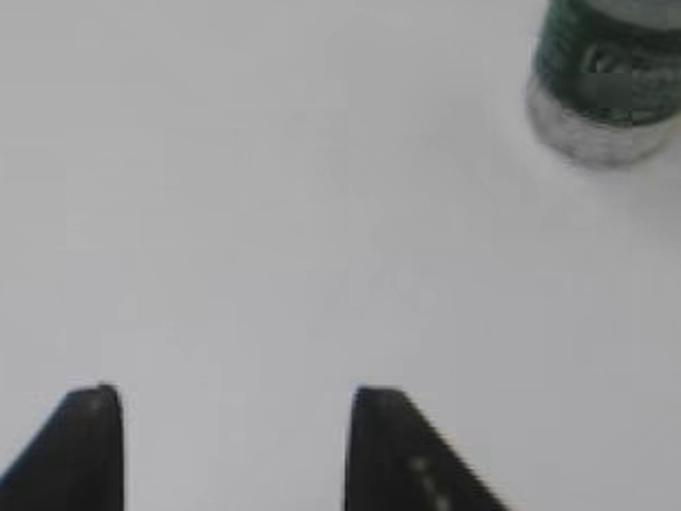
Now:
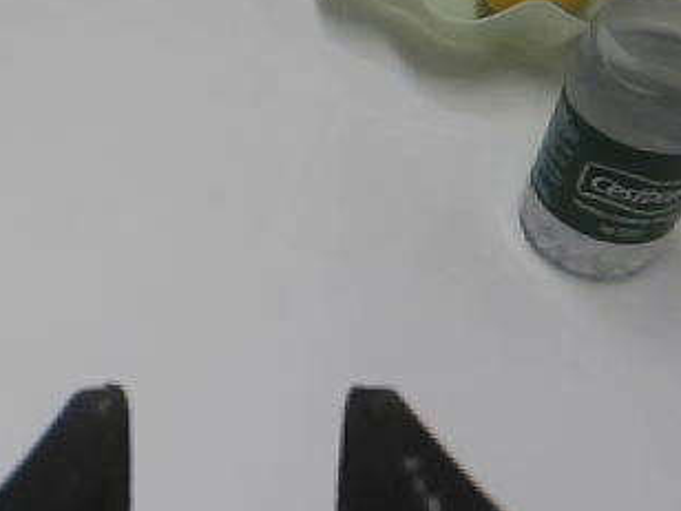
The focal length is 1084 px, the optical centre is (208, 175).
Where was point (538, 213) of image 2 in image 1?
[545, 100]
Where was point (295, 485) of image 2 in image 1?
[296, 426]
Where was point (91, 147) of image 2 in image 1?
[61, 76]
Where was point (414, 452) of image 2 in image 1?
on the gripper
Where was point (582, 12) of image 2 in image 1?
out of view
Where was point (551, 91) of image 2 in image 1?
out of view
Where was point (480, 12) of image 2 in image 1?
out of view
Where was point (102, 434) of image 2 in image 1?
on the gripper
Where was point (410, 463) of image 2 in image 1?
on the gripper
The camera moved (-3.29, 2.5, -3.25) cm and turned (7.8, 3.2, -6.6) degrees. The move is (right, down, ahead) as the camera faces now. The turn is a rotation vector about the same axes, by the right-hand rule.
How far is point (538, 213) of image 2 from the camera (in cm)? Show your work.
Match in image 1: (545, 100)
Lens distortion: small
Without the rotation = (545, 100) rotated by (-7.8, -3.2, 6.6) degrees = (478, 283)
Parallax in y = 283 - 213 = 70 px
Pixels from centre = 283 - 175 = 108 px
Depth = (focal length * move down - pixels from centre * move ahead) / parallax = (1084 * 2.5 - 108 * (-3.25)) / 70 = (2710 - (-351)) / 70 = 3061 / 70 = 43.7 cm
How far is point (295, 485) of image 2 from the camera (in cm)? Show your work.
Match in image 1: (296, 426)
Lens distortion: small
Without the rotation = (296, 426) rotated by (-7.8, -3.2, 6.6) degrees = (198, 592)
Parallax in y = 592 - 485 = 107 px
Pixels from centre = 592 - 175 = 417 px
Depth = (focal length * move down - pixels from centre * move ahead) / parallax = (1084 * 2.5 - 417 * (-3.25)) / 107 = (2710 - (-1355.25)) / 107 = 4065.25 / 107 = 38.0 cm
